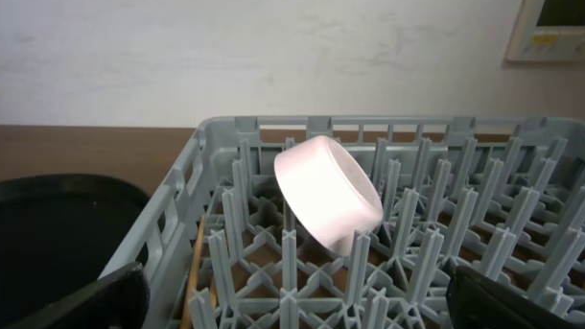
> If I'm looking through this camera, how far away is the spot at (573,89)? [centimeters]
It's 57.7 cm away.
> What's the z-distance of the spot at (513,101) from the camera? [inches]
It's roughly 23.2 in from the lens.
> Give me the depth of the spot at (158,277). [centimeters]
It's 23.8 cm away.
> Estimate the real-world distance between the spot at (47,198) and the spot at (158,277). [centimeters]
Around 29.5 cm, point to point.
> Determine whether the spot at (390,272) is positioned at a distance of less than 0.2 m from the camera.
no
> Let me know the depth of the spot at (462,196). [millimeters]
286 mm, roughly.
